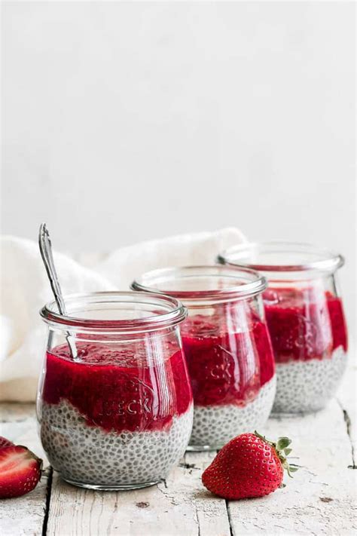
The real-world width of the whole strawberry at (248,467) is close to 2.8 cm.
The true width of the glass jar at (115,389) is 6.9 cm.
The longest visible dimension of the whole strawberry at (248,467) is 4.2 cm.
